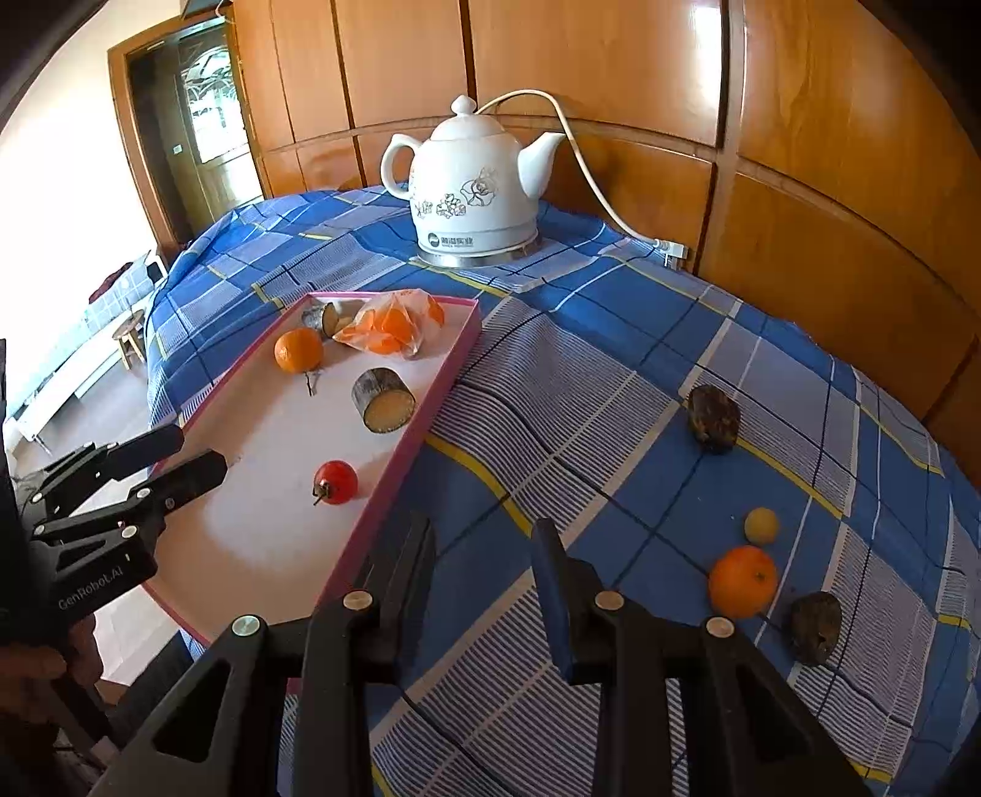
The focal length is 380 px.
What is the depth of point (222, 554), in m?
0.192
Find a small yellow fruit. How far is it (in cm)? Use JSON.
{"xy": [761, 526], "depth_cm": 17.5}
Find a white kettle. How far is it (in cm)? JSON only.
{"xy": [475, 186], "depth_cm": 32.6}
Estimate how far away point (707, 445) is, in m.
0.223
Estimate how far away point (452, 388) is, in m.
0.268
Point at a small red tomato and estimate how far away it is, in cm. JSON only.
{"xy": [335, 480], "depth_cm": 19.9}
